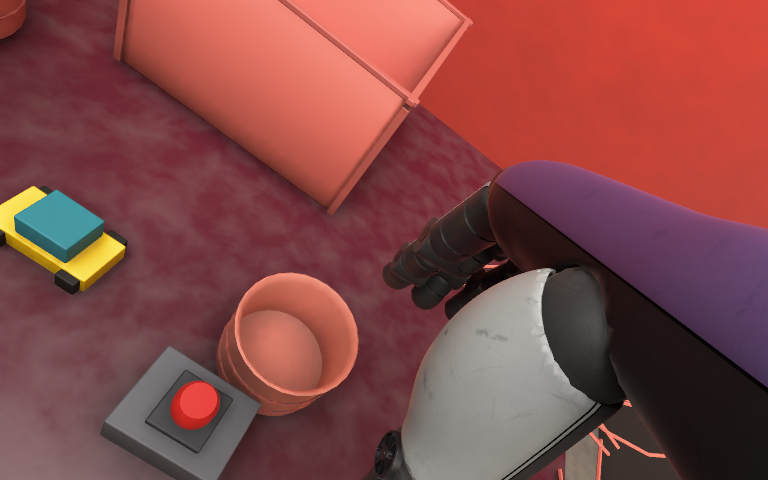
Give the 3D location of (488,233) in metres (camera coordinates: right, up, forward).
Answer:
(0.054, 0.003, 0.230)

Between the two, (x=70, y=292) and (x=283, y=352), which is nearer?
(x=70, y=292)

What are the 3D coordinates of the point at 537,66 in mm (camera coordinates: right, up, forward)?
(442, 500, 1275)

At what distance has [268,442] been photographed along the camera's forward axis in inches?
17.21

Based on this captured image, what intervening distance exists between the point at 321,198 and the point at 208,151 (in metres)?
0.164

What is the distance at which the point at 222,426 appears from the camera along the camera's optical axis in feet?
1.254

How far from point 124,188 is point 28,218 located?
0.123 m

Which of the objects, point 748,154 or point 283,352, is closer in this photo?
point 283,352

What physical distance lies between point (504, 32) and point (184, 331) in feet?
3.867

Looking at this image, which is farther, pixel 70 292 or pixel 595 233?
pixel 70 292

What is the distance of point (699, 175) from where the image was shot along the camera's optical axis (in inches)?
51.79

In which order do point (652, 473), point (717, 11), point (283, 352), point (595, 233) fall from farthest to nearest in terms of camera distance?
1. point (652, 473)
2. point (717, 11)
3. point (283, 352)
4. point (595, 233)

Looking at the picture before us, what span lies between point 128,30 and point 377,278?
0.459 metres

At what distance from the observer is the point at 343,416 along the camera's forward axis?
492 millimetres

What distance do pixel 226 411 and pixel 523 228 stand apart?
335 mm

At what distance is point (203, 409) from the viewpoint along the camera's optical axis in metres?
0.352

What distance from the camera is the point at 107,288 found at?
1.437 ft

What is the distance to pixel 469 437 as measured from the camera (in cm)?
13.1

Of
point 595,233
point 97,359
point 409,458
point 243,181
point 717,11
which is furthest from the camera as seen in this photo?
point 717,11

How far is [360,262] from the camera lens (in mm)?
631

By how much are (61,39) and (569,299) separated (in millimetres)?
708

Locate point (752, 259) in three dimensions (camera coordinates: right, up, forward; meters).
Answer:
(0.075, -0.004, 0.090)

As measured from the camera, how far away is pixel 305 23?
48.7 centimetres
